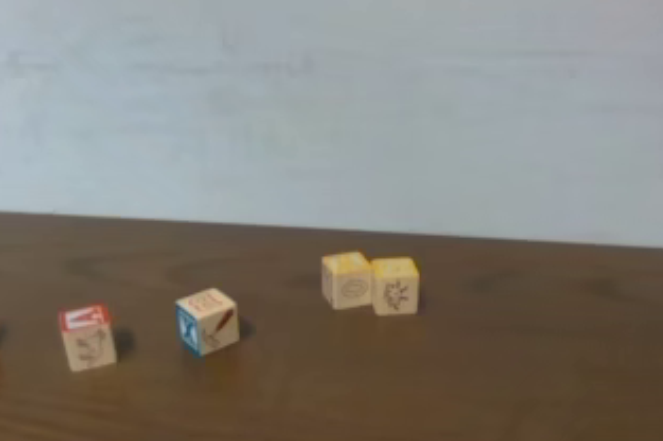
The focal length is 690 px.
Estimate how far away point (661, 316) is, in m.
0.472
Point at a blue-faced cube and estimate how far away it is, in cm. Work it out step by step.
Pixel: (208, 312)
Endpoints: (178, 331), (237, 312)
Size in the image = √((237 - 178)² + (331 - 312)²) = 62 px
Actual size ≈ 4.0 cm
Distance = focal length · actual size / size in the image = 690 · 4.0 / 62 = 44.5 cm
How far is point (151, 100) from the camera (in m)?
0.588
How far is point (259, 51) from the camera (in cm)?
54.6
